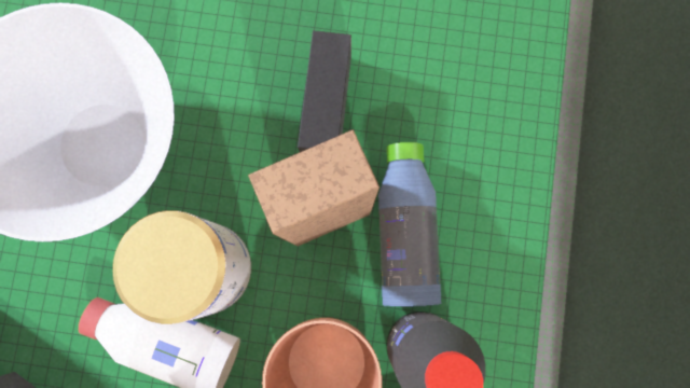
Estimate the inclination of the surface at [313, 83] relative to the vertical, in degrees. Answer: 89
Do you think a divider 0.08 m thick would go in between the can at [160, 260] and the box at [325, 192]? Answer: no
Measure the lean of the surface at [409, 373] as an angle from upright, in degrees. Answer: 25
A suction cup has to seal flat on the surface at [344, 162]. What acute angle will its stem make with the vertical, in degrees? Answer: 0
